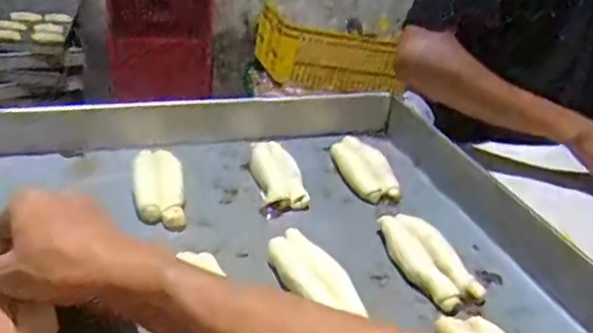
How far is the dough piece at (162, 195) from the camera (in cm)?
51.0
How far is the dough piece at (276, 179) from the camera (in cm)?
55.1
